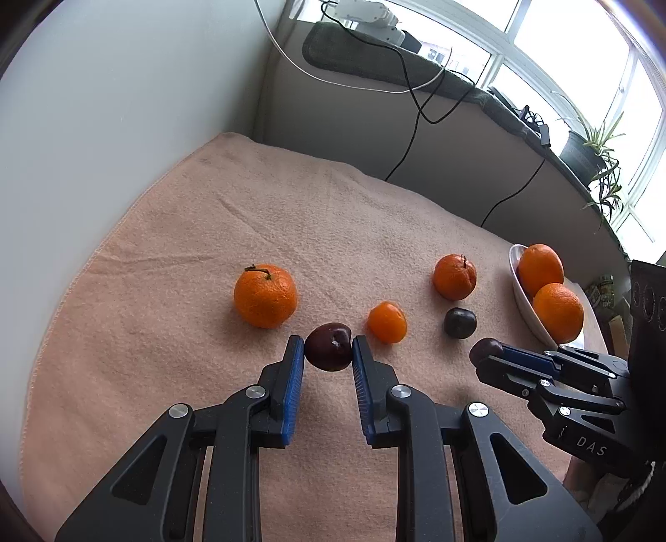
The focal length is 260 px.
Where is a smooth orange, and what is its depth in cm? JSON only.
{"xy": [264, 292], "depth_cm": 13.3}
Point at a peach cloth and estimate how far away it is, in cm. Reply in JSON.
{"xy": [146, 332], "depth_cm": 11.6}
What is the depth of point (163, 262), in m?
0.147
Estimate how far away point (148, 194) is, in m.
0.170
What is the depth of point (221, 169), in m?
0.227
